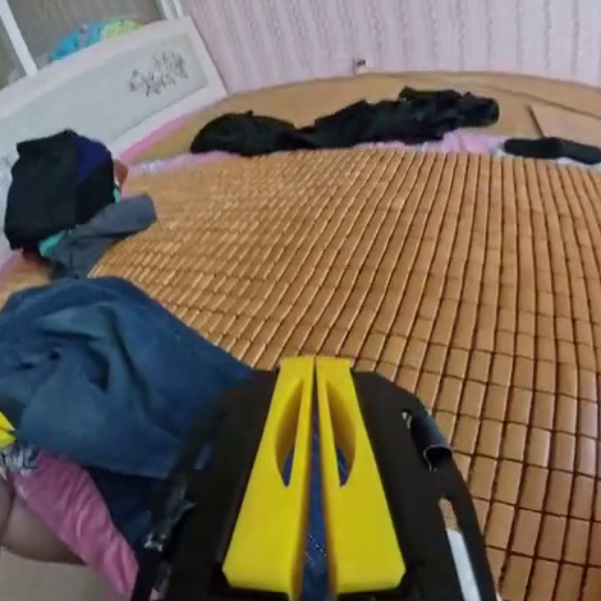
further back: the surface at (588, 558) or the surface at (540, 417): The surface at (540, 417).
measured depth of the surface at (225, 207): 74.5 centimeters.
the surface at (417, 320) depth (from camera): 40.8 centimeters.
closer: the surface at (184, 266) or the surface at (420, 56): The surface at (184, 266).
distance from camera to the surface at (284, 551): 5.6 centimeters.
